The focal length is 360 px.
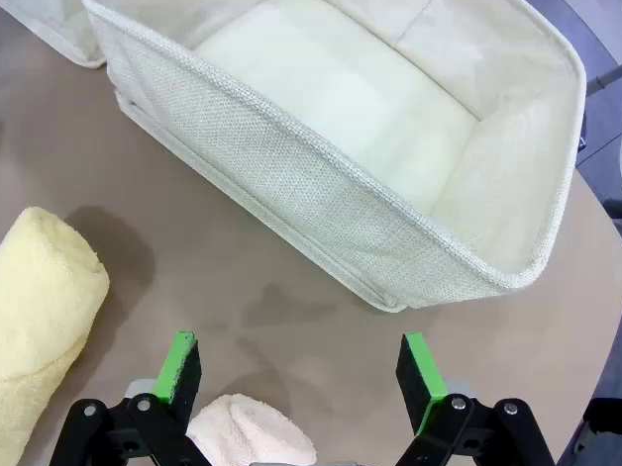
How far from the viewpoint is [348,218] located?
16.5 centimetres

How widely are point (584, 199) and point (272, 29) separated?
373mm

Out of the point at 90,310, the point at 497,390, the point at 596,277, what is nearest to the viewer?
the point at 90,310

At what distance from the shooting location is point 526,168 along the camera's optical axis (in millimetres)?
193

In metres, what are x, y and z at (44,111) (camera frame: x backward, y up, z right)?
(-0.224, 0.101, -0.218)

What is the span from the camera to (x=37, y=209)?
0.163 meters

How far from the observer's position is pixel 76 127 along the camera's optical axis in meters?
0.229

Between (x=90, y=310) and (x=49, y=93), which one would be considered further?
(x=49, y=93)

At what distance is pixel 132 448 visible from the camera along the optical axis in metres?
0.084

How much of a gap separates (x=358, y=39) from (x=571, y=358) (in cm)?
38.4

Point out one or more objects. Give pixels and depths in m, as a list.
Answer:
- yellow towel [39, 323]: 0.152 m

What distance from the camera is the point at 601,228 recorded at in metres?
0.327

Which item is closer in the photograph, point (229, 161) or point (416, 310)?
point (229, 161)

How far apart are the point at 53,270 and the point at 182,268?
0.301ft

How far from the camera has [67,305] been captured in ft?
0.540

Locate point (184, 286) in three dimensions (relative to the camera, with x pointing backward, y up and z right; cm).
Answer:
(-23.2, -3.6, -8.6)

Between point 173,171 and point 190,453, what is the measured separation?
0.208 metres

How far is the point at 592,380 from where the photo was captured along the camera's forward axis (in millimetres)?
299
